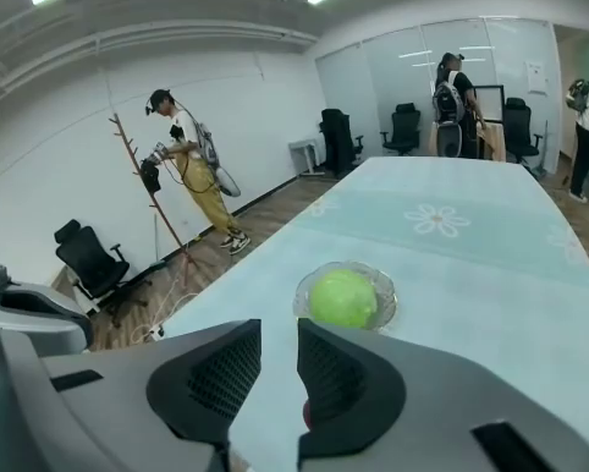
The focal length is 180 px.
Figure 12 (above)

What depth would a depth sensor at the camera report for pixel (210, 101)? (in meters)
Around 2.1 meters
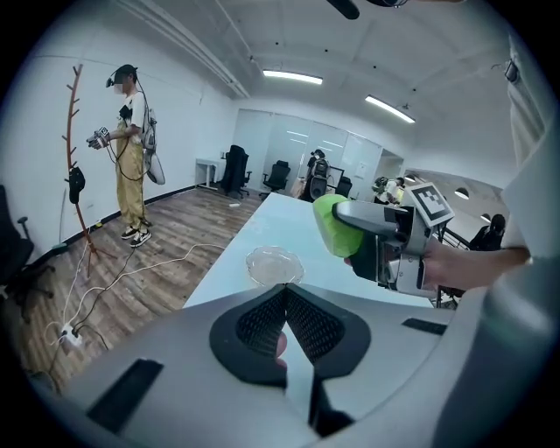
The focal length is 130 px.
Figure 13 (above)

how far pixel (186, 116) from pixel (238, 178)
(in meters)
Around 1.7 meters
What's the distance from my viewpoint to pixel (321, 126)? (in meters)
Around 3.1 meters
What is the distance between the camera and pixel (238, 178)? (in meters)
Around 2.6 meters
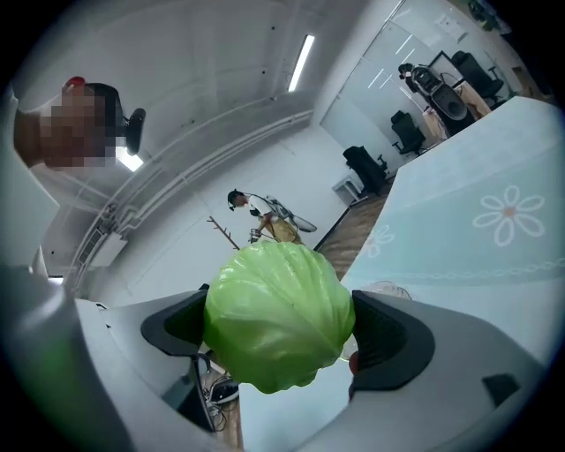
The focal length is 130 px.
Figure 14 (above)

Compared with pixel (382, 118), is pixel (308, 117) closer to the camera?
No
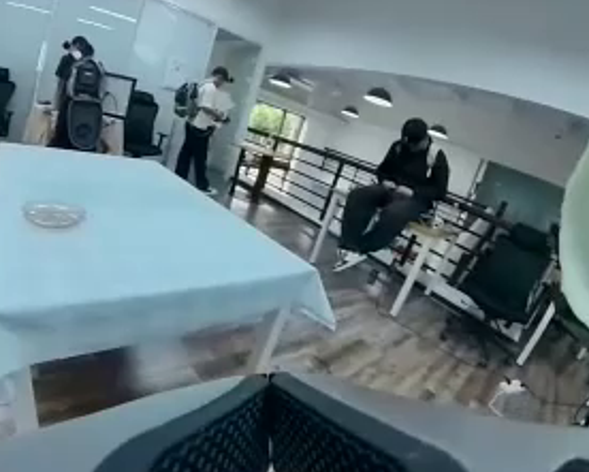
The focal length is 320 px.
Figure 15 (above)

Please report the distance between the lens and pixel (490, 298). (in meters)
Around 2.5 meters
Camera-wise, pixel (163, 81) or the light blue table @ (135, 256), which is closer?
The light blue table @ (135, 256)
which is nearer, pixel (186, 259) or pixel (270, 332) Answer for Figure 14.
Pixel (270, 332)
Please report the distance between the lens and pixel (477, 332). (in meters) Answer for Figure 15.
Around 2.7 meters
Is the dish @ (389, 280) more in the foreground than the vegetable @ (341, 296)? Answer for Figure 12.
No
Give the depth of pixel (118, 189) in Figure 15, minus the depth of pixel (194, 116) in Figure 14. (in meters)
-0.9 meters
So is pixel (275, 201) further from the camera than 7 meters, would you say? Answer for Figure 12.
No
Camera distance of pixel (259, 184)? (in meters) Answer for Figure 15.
Around 4.7 meters
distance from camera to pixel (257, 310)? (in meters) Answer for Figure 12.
Around 0.4 meters
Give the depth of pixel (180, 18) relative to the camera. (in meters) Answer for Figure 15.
Around 3.7 meters
